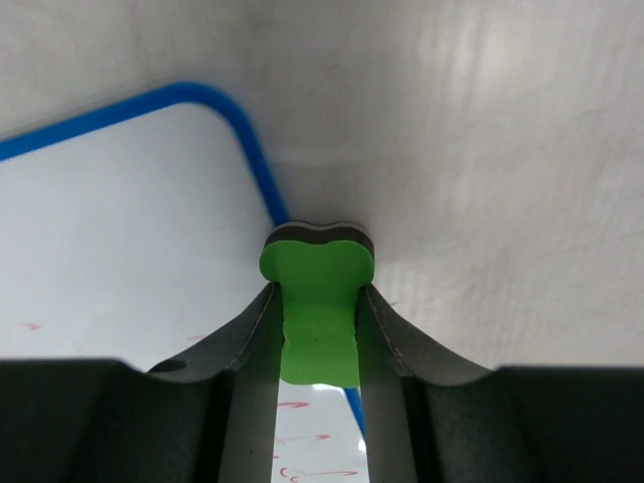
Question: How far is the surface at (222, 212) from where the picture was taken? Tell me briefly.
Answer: The distance from the camera to the surface at (222, 212) is 14.9cm.

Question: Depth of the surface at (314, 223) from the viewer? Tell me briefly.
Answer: The estimated depth of the surface at (314, 223) from the camera is 14.9cm.

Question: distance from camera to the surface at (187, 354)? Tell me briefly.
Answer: In camera coordinates, the surface at (187, 354) has a depth of 8.0cm.

